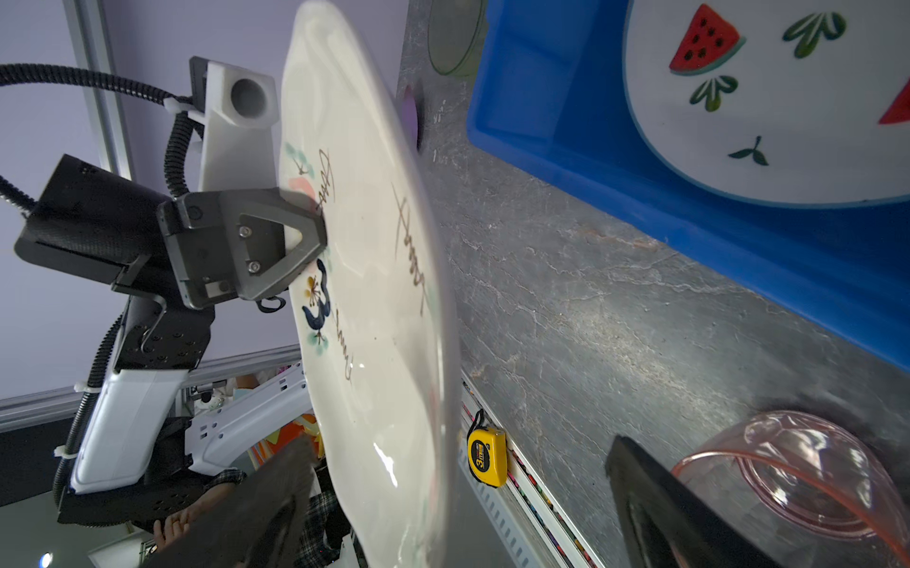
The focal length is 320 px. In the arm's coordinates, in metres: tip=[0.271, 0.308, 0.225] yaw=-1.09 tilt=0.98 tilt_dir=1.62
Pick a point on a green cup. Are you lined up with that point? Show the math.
Green cup: pixel (456, 34)
Where the gripper would land, going straight down: (704, 328)
Gap right in the image ≈ -0.166 m
Gap up in the image ≈ 0.222 m
Image right, in the arm's axes = (cos(yaw), sin(yaw)) = (cos(-1.09), sin(-1.09)) = (0.462, -0.887)
Image up, in the arm's axes = (-sin(yaw), cos(yaw)) = (0.887, 0.462)
Move = gap right × image right + gap up × image up = -0.166 × (0.462, -0.887) + 0.222 × (0.887, 0.462) = (0.120, 0.250) m
Target = tip + move = (0.271, 0.308) + (0.120, 0.250) = (0.391, 0.558) m
Distance to move = √(0.120² + 0.250²) = 0.277 m
Lined up (within 0.02 m)? 0.277 ≥ 0.02, so no
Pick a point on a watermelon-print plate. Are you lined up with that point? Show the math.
Watermelon-print plate: pixel (768, 98)
Where the gripper would land, going straight down: (704, 328)
Gap right in the image ≈ 0.030 m
Gap up in the image ≈ 0.125 m
Image right, in the arm's axes = (cos(yaw), sin(yaw)) = (cos(-1.09), sin(-1.09)) = (0.462, -0.887)
Image up, in the arm's axes = (-sin(yaw), cos(yaw)) = (0.887, 0.462)
Move = gap right × image right + gap up × image up = 0.030 × (0.462, -0.887) + 0.125 × (0.887, 0.462) = (0.125, 0.031) m
Target = tip + move = (0.271, 0.308) + (0.125, 0.031) = (0.396, 0.339) m
Distance to move = √(0.125² + 0.031²) = 0.129 m
Lined up (within 0.02 m)? 0.129 ≥ 0.02, so no
